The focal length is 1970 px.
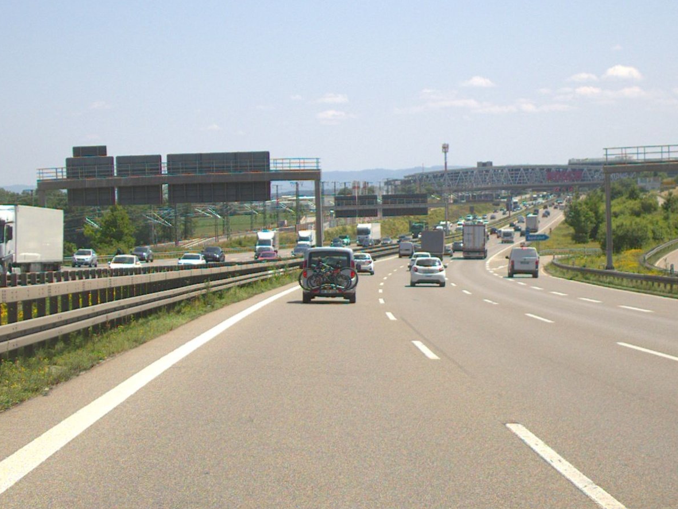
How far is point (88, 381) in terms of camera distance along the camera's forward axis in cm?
2425

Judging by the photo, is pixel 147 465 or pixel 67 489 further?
pixel 147 465

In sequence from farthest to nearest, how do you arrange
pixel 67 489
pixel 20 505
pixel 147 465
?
1. pixel 147 465
2. pixel 67 489
3. pixel 20 505

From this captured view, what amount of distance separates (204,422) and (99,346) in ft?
42.4

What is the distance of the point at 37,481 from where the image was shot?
1326cm

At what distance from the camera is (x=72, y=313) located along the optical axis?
29.7 metres

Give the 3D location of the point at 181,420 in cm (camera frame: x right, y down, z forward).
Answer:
(-147, 155, 1840)

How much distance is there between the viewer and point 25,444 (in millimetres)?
15957

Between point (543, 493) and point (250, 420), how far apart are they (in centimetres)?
600

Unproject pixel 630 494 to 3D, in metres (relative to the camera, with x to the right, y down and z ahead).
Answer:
(1.93, 1.57, 12.99)

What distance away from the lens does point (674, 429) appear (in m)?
18.2

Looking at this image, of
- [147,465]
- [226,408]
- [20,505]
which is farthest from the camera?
[226,408]

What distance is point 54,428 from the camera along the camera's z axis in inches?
684

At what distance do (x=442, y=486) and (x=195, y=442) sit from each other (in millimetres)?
3528

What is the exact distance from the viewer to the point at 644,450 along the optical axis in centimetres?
1613

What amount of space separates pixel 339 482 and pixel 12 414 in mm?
5991

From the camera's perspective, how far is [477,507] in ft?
40.2

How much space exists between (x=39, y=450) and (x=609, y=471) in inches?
173

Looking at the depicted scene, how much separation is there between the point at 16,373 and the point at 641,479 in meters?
10.9

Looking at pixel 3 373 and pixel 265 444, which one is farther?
pixel 3 373

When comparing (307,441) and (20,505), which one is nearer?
(20,505)

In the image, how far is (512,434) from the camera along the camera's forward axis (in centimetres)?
1735

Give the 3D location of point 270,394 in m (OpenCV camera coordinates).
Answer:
(-0.77, 1.56, 22.03)
